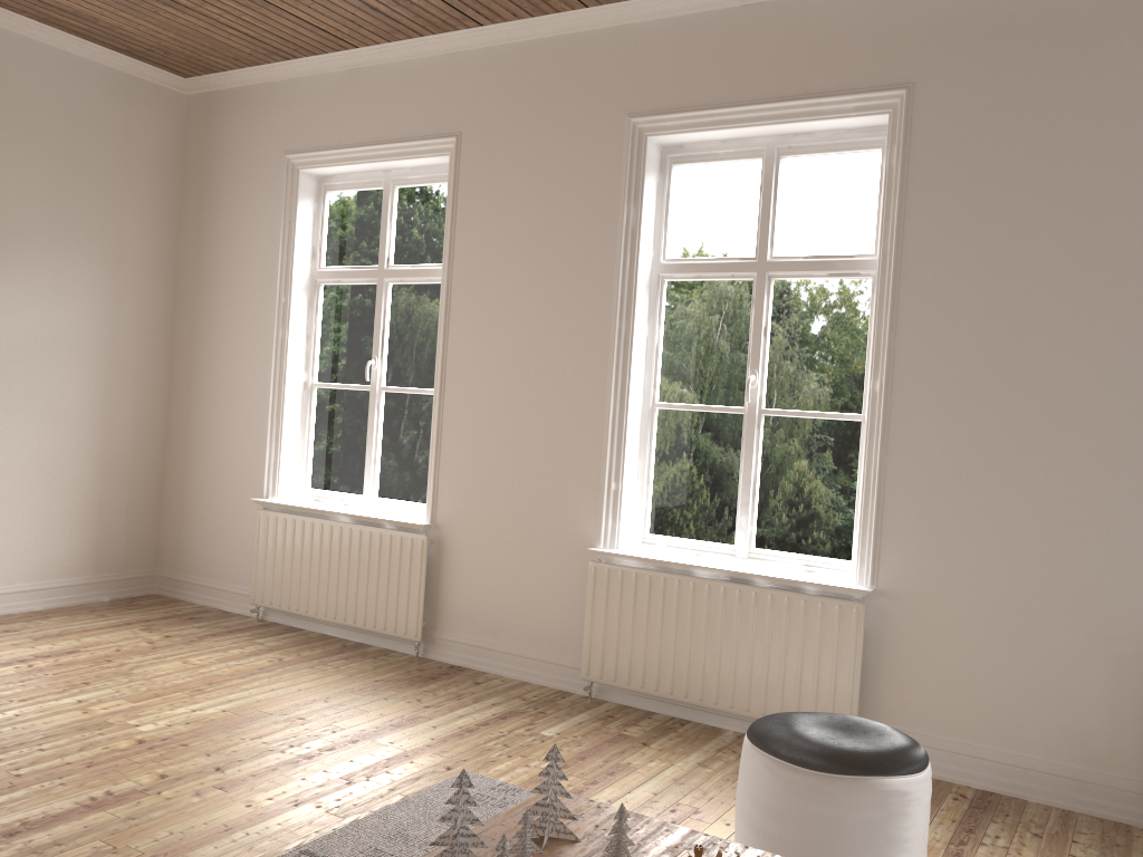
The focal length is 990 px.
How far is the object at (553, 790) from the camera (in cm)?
223.5
